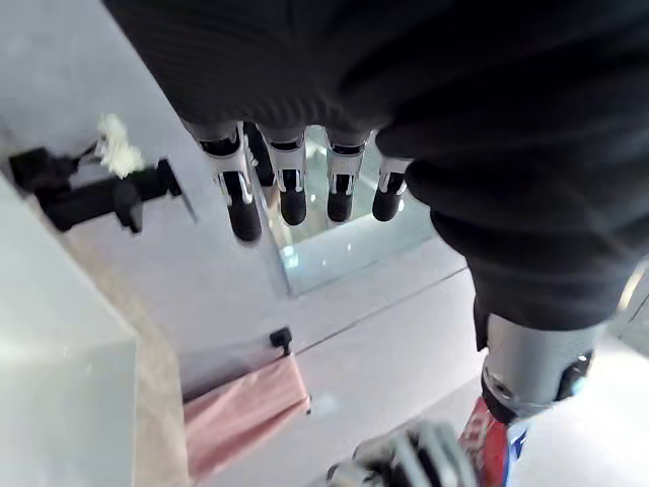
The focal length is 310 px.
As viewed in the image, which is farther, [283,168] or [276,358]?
[276,358]

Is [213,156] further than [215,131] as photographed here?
Yes

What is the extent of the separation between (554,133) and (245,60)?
0.06 meters

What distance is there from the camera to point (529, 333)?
16.1cm

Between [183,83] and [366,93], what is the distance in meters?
0.04

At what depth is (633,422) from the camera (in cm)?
121.0

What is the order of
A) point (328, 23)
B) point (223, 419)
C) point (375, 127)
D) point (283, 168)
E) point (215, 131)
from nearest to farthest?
1. point (328, 23)
2. point (375, 127)
3. point (215, 131)
4. point (283, 168)
5. point (223, 419)

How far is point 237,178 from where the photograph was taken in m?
0.13

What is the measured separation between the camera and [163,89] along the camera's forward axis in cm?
7.2

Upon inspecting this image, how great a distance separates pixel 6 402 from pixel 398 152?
0.56 metres

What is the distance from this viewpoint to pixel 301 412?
88.6 cm

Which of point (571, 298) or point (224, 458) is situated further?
point (224, 458)

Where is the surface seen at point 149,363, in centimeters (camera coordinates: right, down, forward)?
(-34.3, 20.8, 57.5)

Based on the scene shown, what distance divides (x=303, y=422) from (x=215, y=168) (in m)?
1.01

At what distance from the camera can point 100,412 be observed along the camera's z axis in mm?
431

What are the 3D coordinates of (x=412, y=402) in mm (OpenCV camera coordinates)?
(333, 608, 1243)

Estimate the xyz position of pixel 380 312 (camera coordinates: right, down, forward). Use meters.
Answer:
(0.150, 0.179, 0.914)

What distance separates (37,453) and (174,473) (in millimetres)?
194

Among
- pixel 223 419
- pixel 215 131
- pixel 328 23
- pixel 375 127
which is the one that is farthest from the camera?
pixel 223 419

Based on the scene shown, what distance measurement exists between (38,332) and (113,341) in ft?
0.30

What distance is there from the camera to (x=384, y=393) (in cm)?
111.2

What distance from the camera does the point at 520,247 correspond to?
8.1 cm

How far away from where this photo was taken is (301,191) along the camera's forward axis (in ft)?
0.49
